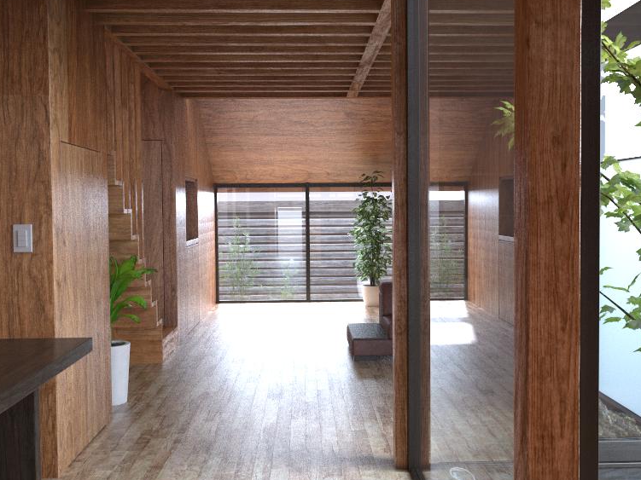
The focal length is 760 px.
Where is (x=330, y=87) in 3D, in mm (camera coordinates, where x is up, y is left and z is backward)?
(1379, -93, -6823)

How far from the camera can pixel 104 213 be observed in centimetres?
436

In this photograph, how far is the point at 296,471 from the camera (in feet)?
11.7

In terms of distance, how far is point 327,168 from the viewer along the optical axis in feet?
31.3

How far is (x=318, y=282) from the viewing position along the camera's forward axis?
9.91 metres

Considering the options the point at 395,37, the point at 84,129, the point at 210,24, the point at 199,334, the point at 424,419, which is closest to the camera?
the point at 424,419

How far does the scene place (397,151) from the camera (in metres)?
3.51

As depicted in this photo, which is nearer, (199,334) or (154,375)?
(154,375)

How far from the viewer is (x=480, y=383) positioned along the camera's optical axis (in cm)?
220

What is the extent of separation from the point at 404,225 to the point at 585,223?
2.05 m

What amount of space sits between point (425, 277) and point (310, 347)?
3654 millimetres

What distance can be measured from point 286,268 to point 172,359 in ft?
12.4

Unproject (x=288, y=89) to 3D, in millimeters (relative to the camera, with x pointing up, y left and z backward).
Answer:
(1352, 284, -6814)

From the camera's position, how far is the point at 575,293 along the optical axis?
144cm

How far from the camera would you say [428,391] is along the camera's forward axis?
313cm

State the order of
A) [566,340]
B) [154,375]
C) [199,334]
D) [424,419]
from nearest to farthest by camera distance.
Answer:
[566,340]
[424,419]
[154,375]
[199,334]

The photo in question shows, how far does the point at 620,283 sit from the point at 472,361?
162cm

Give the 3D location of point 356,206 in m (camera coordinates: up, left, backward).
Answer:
(0.43, -0.47, -9.88)

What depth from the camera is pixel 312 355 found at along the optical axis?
6345 mm

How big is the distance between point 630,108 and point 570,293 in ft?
7.99

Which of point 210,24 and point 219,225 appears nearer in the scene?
point 210,24

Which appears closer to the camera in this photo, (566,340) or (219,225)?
(566,340)

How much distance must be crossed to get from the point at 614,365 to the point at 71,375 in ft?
8.61
